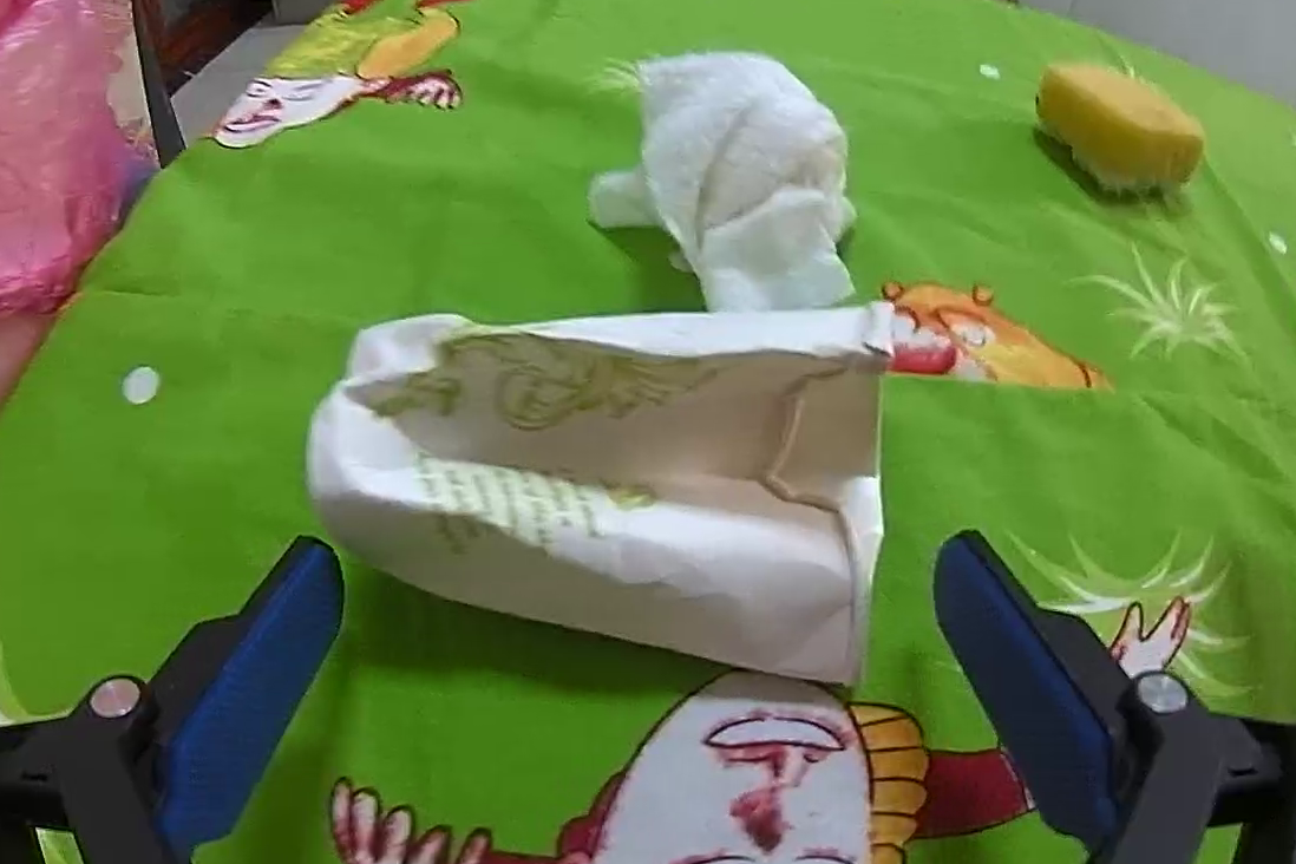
[INFO] the crumpled white tissue located at [747, 191]/the crumpled white paper bag located at [604, 472] closer to camera: crumpled white paper bag
[INFO] grip width for the crumpled white paper bag located at [604, 472] (centimetres): 5.1
